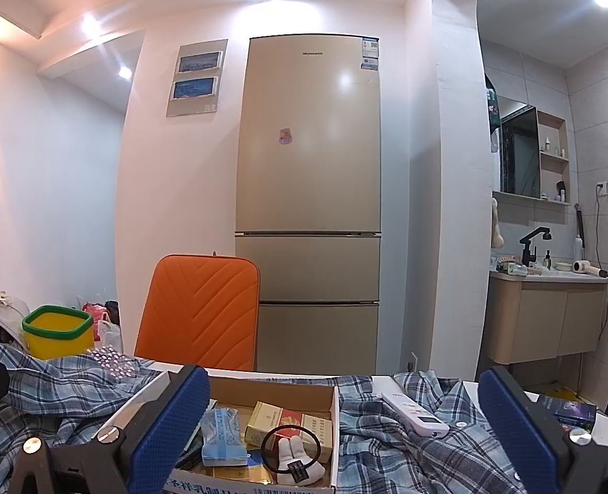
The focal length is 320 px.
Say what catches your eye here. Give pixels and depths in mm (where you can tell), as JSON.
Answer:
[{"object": "white remote", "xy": [415, 413], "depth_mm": 316}, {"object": "hair tie", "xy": [290, 450]}]

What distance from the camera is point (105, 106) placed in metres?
2.823

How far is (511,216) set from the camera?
157.1 centimetres

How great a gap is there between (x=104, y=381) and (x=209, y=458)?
0.268 m

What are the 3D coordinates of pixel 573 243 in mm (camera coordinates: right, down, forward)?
(1729, -70, 1529)

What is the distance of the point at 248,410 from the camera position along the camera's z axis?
37.7cm

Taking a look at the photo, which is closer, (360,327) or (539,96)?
(360,327)

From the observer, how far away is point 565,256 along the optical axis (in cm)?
153.7

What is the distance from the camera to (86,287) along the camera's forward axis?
2.803 meters

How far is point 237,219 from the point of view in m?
1.143

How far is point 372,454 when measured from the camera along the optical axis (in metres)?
0.283

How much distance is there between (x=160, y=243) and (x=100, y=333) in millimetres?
1225

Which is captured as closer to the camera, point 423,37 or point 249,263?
point 249,263

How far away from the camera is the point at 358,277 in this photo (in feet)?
3.696

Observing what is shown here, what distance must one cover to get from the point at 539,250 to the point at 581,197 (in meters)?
0.544

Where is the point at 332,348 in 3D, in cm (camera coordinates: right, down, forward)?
(10.2, 37.4, 113.9)

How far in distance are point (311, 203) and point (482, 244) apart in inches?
28.13

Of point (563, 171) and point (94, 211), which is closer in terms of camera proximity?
point (563, 171)
